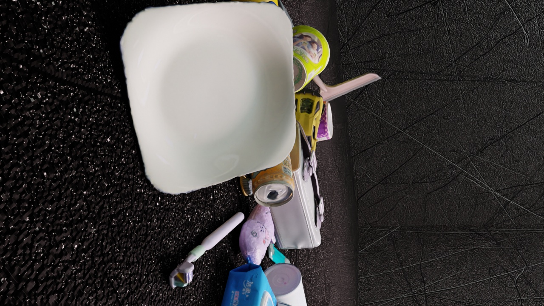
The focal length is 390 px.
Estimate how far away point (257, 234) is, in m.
0.54
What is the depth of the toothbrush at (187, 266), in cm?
44.6
